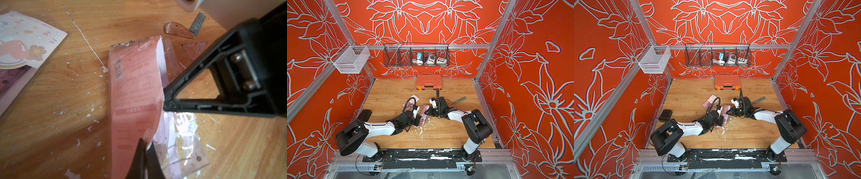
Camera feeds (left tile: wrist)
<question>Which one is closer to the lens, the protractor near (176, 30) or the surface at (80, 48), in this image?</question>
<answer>The surface at (80, 48) is in front.</answer>
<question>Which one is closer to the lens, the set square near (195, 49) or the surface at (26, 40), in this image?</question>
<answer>The surface at (26, 40) is in front.</answer>
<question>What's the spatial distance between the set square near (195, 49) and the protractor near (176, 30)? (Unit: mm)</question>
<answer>Roughly 76 millimetres.</answer>
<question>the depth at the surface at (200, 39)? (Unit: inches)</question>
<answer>12.3 inches or so.</answer>
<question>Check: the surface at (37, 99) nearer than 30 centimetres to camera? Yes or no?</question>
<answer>Yes</answer>
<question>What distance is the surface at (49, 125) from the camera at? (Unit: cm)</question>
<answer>12.4 centimetres or so.</answer>
